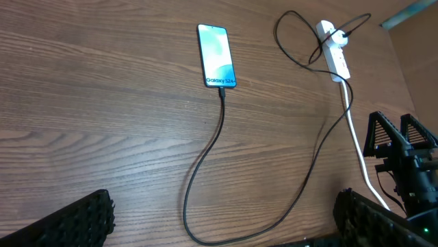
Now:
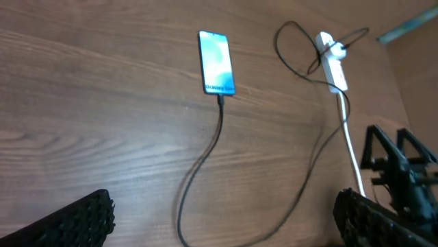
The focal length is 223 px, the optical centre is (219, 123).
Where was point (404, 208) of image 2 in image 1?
[409, 193]
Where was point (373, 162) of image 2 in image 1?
[376, 149]
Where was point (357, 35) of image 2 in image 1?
[359, 21]
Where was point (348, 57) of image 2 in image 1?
[350, 44]
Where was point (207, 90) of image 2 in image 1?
[208, 83]
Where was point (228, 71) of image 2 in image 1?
[229, 63]
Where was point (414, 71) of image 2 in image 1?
[419, 56]
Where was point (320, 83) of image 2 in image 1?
[322, 72]
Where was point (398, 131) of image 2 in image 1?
[402, 117]
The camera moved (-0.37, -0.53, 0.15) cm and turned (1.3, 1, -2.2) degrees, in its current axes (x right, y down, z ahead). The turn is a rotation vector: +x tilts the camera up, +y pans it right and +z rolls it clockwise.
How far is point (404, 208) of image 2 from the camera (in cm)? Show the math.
In image 1: (409, 193)
Lens distortion: small
With the camera's turn undone = (409, 193) rotated by (-1.3, -1, 2.2) degrees = (401, 205)
Parallax in x = 401 - 404 = -3 px, too small to triangulate
Depth: about 36.6 cm
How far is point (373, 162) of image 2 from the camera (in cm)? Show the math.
In image 1: (376, 149)
Lens distortion: small
With the camera's turn undone = (376, 149) rotated by (-1.3, -1, 2.2) degrees = (370, 160)
Parallax in x = 370 - 373 = -3 px, too small to triangulate
Depth: about 38.4 cm
